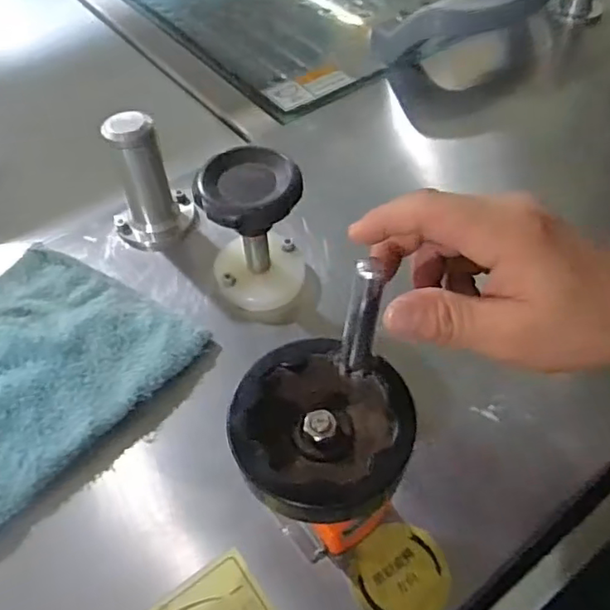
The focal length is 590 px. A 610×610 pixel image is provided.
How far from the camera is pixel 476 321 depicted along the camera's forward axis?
270mm

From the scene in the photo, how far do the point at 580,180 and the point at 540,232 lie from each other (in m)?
0.670

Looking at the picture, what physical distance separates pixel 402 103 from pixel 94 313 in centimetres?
52.6

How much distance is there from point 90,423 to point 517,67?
28.59 inches

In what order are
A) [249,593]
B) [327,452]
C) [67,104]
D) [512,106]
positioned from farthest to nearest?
[512,106]
[67,104]
[249,593]
[327,452]

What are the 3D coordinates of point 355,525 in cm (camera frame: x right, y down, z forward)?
(2.9, 12.9, 34.2)

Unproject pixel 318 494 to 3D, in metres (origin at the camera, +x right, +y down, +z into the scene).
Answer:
(0.007, 0.091, 0.282)

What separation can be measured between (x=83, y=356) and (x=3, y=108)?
0.469 metres

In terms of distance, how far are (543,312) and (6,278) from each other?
43.1 cm

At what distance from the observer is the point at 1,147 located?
74.7 cm

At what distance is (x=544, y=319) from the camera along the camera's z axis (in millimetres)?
265

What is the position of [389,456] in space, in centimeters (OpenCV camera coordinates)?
(4.2, 7.5, 29.0)

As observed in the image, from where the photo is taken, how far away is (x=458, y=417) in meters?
0.413

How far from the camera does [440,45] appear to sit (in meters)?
0.695

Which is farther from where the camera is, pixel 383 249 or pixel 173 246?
pixel 173 246

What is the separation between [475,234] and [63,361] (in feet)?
0.998

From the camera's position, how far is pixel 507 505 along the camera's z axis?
383 mm

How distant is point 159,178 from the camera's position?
497 mm

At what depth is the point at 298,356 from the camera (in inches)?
12.84

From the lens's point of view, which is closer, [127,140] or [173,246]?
[127,140]

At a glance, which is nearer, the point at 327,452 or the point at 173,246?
the point at 327,452

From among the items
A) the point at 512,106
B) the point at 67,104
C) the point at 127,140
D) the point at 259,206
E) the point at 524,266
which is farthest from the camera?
the point at 512,106

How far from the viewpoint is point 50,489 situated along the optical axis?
1.261 feet
